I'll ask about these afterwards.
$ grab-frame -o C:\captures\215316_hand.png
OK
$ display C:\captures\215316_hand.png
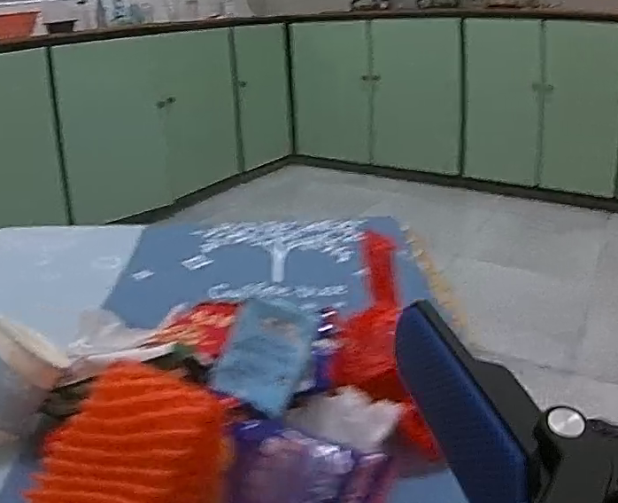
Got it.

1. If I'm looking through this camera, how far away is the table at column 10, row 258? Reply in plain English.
Maybe 0.594 m.
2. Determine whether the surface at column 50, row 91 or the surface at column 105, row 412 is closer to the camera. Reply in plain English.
Looks like the surface at column 105, row 412.
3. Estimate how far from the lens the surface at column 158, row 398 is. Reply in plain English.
Close to 0.236 m.
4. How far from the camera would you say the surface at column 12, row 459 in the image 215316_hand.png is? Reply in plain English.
Approximately 0.305 m.
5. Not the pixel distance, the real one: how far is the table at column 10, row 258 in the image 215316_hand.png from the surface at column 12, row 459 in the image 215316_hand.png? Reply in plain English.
approx 0.361 m
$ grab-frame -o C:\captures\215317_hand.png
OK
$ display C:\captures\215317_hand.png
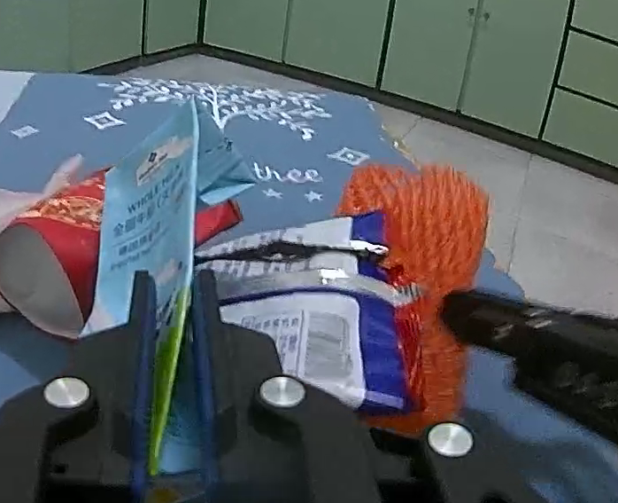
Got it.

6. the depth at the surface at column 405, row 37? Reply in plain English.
I'd estimate 2.121 m.
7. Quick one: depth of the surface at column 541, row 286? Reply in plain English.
I'd say 1.287 m.
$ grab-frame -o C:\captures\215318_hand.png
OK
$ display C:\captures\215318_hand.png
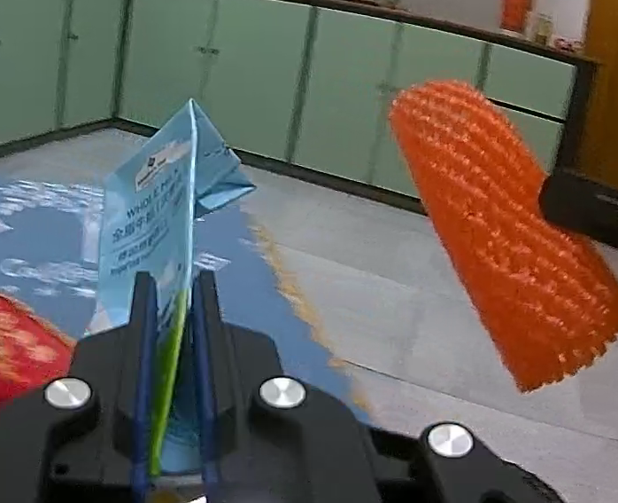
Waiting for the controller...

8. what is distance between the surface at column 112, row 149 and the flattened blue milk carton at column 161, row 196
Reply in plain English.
Roughly 2.312 m.
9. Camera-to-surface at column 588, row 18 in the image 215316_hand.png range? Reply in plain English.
1.839 m, roughly.
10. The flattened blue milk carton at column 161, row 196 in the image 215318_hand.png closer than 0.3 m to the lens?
Yes
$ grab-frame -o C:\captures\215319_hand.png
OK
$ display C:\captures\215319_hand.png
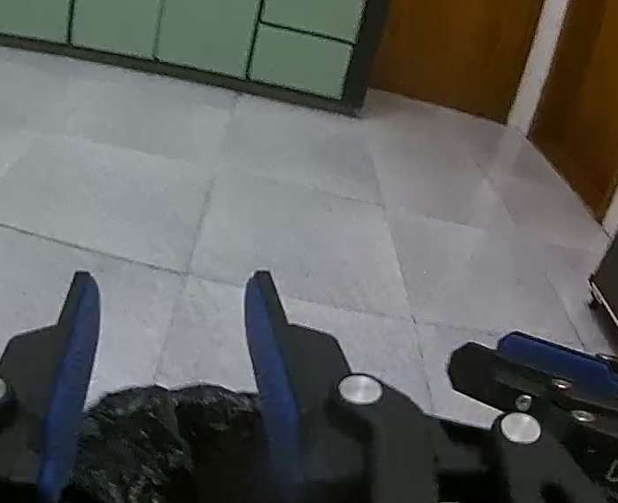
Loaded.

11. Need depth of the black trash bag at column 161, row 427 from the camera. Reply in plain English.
Its depth is about 0.430 m.
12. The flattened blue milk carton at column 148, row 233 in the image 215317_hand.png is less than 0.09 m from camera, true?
No
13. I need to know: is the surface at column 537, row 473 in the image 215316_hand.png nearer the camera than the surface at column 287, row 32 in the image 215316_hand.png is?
Yes
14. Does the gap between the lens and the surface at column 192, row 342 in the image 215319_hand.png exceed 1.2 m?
No
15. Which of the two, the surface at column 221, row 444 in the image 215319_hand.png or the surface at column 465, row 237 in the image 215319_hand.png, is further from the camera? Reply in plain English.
The surface at column 465, row 237 in the image 215319_hand.png is farther.
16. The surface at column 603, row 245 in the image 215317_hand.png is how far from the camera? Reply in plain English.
I'd say 1.522 m.
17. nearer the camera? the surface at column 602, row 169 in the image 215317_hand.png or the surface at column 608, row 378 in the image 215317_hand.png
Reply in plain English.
The surface at column 608, row 378 in the image 215317_hand.png is nearer.
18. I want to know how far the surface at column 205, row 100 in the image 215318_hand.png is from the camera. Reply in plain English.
2.407 m.
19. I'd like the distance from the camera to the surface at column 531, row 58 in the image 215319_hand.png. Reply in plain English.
I'd say 2.595 m.
